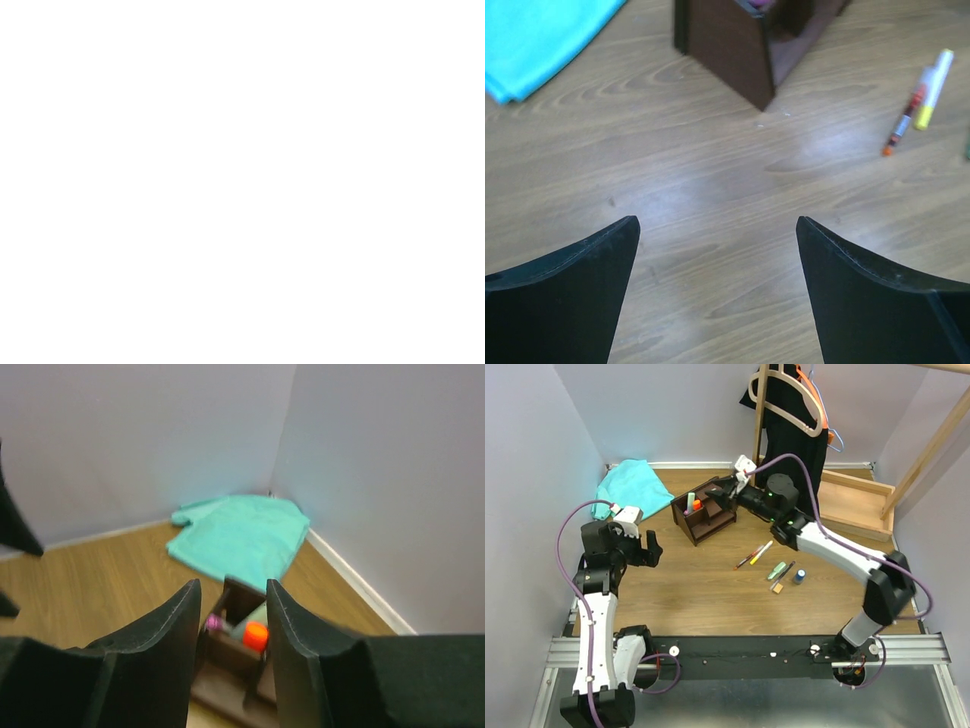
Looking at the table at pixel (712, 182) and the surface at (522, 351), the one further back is the table at pixel (712, 182).
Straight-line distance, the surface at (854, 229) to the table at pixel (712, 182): 183 millimeters.
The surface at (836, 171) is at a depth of 369 millimeters.
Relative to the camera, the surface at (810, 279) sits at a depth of 127 millimeters.
